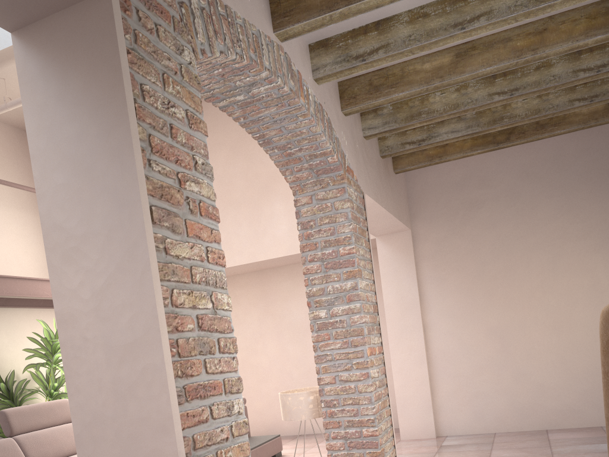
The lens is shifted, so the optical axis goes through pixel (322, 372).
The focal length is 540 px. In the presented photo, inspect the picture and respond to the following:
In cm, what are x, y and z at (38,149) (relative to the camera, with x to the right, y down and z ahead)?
(-88, -69, 166)

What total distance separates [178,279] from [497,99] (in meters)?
3.15

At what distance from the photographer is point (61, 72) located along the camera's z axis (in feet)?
5.27

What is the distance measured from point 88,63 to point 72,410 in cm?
104

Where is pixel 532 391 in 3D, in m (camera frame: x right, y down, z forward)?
(2.15, 0.20, 5.51)

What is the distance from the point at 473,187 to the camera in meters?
5.52

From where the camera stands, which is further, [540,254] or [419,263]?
[419,263]

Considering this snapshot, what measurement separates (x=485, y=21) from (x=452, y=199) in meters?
2.85

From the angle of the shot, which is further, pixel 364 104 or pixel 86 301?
pixel 364 104

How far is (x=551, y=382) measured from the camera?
5.44 m

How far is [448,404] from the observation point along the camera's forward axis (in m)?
5.82

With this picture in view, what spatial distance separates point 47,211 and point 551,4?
2624 mm

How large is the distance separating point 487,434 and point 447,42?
12.4 feet

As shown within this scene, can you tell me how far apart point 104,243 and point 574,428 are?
501 centimetres

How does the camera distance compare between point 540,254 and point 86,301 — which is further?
point 540,254

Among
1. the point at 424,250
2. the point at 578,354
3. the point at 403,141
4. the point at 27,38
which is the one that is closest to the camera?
the point at 27,38

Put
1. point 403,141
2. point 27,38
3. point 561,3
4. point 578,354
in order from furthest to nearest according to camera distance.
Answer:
point 578,354 → point 403,141 → point 561,3 → point 27,38

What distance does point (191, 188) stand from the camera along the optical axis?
1816mm

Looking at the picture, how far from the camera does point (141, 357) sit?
160 centimetres

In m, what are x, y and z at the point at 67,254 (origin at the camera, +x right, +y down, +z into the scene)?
(-0.79, -0.36, 1.66)

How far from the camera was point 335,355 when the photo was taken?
3.74 metres

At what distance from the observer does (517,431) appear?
559 centimetres

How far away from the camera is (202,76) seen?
240 centimetres
